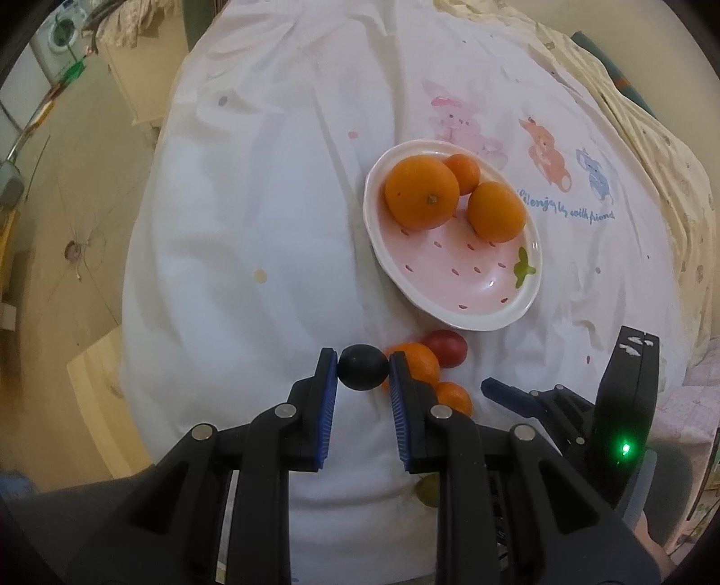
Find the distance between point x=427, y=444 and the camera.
Approximately 2.7 inches.
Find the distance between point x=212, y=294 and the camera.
Approximately 6.6 inches.
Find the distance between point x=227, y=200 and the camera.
Approximately 7.1 inches.
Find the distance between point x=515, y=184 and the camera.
Approximately 11.3 inches.
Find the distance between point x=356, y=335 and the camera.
Approximately 8.0 inches.
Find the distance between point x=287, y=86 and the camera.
Approximately 8.8 inches.
